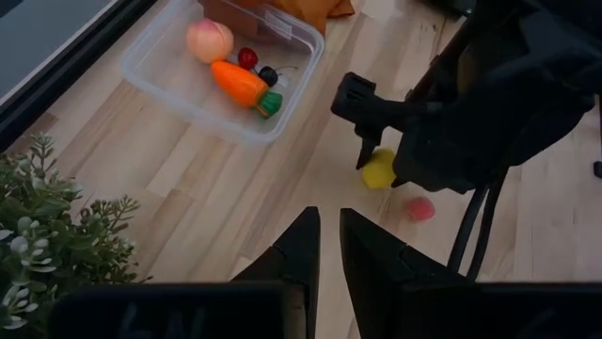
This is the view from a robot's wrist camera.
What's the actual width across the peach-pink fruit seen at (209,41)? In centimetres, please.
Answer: 5.3 centimetres.
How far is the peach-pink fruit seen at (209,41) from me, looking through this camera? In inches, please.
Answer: 13.5 inches.
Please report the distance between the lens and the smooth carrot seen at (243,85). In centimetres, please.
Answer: 33.9 centimetres.
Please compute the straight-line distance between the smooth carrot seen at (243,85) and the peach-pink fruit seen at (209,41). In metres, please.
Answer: 0.064 metres.
